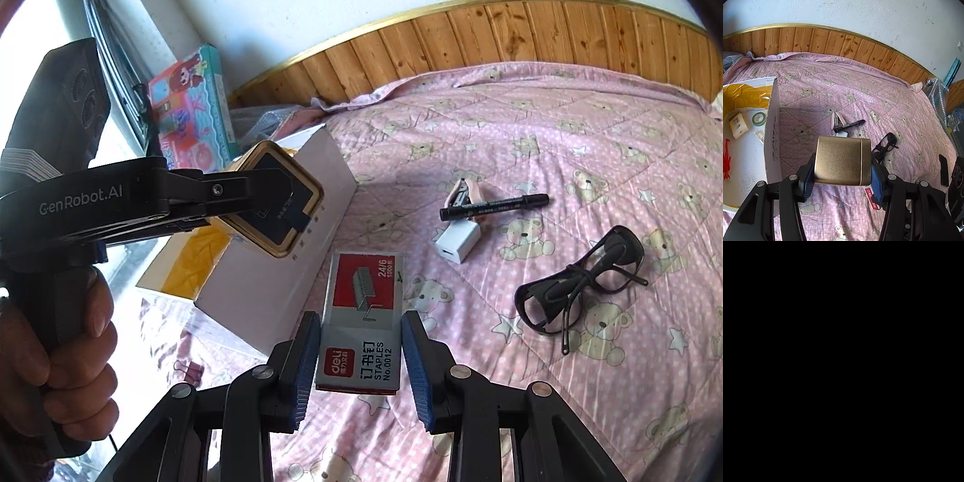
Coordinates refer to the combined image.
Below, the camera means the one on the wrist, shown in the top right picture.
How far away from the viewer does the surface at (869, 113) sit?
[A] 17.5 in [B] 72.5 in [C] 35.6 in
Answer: [A] 17.5 in
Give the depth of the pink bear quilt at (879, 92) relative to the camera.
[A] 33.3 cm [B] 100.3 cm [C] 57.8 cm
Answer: [C] 57.8 cm
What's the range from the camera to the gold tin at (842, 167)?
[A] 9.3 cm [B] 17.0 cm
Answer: [A] 9.3 cm
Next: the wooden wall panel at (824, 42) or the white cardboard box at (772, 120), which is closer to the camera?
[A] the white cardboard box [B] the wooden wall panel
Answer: [A] the white cardboard box
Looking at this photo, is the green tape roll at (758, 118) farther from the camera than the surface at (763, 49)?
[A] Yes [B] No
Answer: [B] No
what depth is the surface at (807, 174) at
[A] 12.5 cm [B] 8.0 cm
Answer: [B] 8.0 cm
